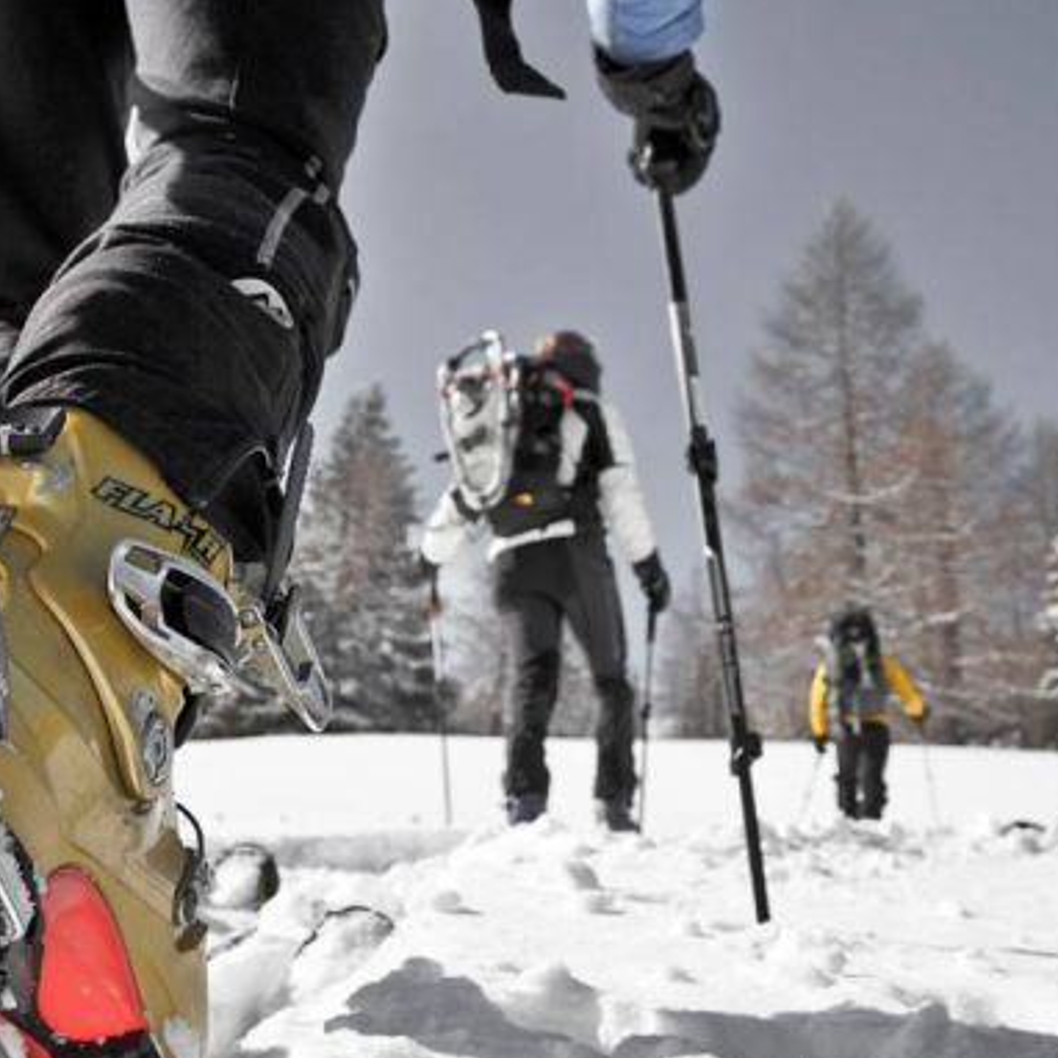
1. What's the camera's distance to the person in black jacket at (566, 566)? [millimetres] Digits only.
4034
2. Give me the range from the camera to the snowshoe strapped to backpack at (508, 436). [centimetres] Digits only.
405.7
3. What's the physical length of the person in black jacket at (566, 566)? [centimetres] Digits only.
146.1
